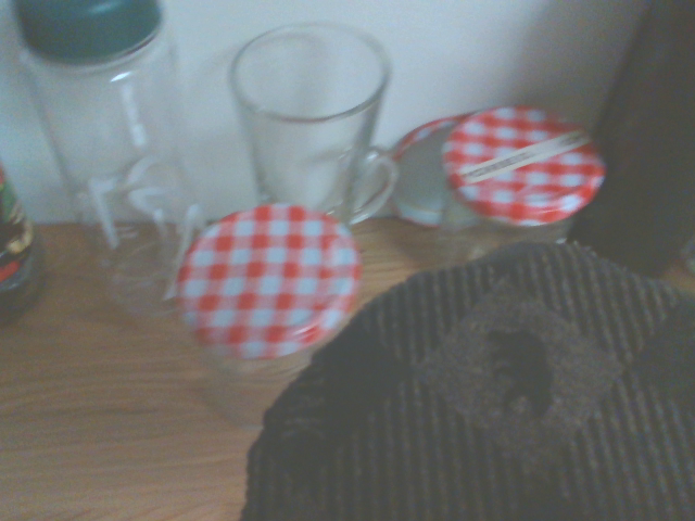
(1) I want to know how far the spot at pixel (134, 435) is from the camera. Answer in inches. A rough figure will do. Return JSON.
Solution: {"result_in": 14}
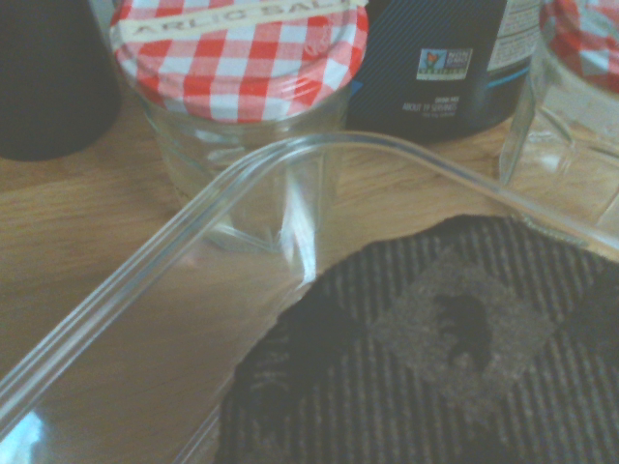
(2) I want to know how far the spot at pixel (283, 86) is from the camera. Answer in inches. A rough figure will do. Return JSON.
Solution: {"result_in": 7}
